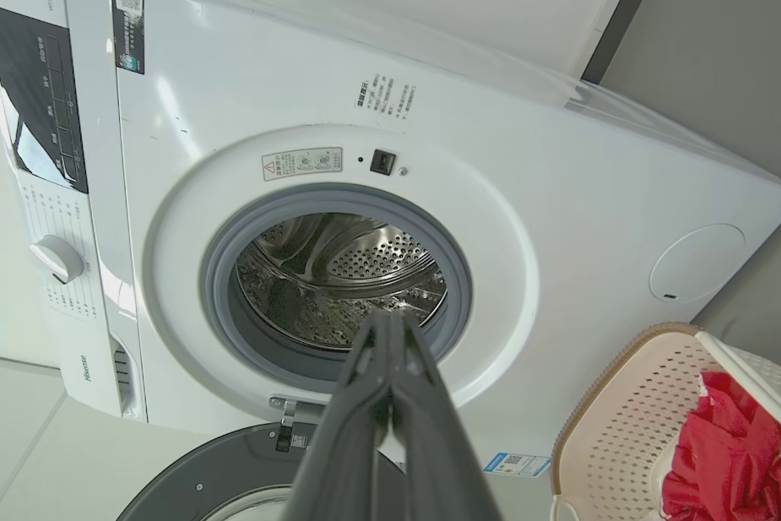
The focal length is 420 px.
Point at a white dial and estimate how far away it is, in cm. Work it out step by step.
Location: (57, 257)
Endpoints: (44, 238), (74, 277)
Apparent span = √((74 - 44)² + (277 - 238)²) = 49 px
True span ≈ 5.2 cm
Distance from the camera = focal length · true span / apparent span = 420 · 5.2 / 49 = 44.6 cm
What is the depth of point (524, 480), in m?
0.905
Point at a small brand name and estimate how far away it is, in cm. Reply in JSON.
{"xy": [85, 368], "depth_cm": 59.8}
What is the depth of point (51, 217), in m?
0.443
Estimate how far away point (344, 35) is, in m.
0.336
